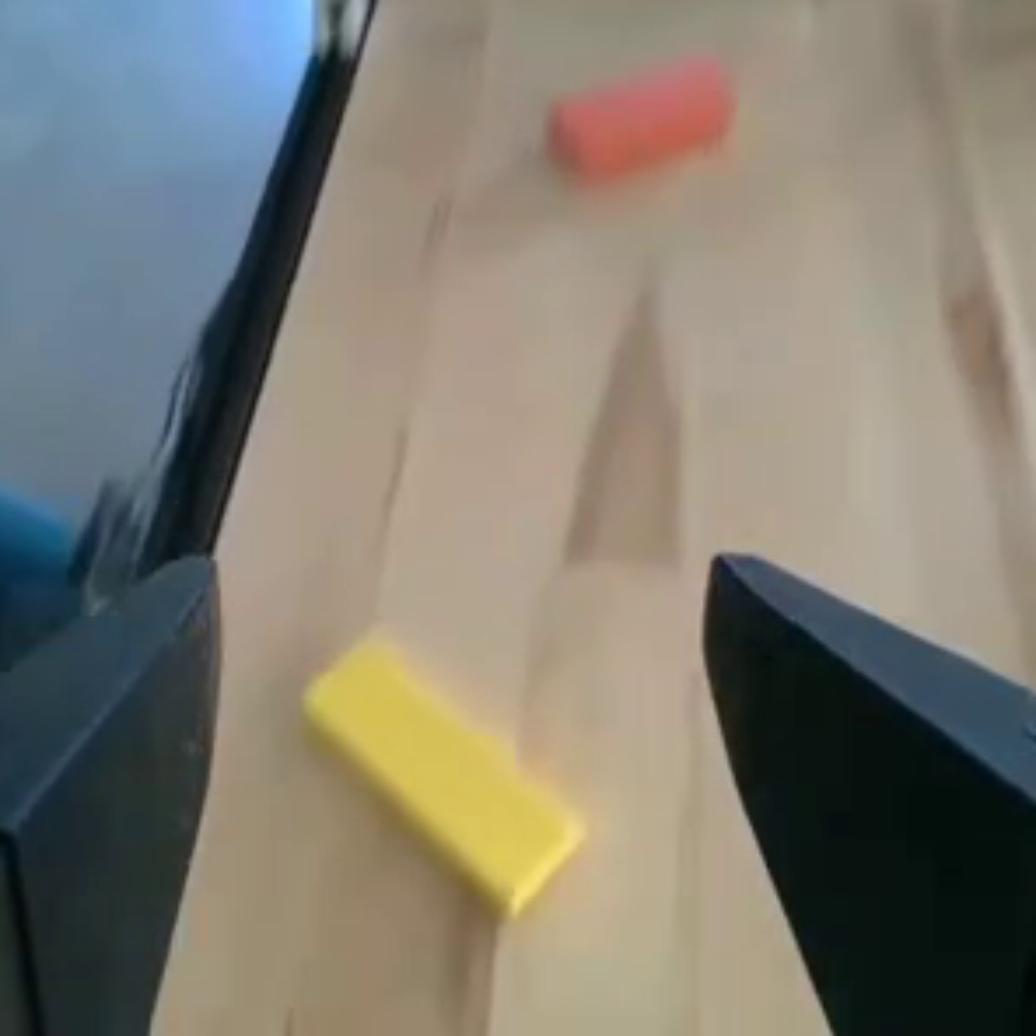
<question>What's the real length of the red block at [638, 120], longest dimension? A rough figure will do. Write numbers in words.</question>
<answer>Seven centimetres</answer>
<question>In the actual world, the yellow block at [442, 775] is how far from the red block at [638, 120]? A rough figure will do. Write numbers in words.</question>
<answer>Twenty-five centimetres</answer>
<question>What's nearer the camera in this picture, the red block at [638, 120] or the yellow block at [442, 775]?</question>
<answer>The yellow block</answer>
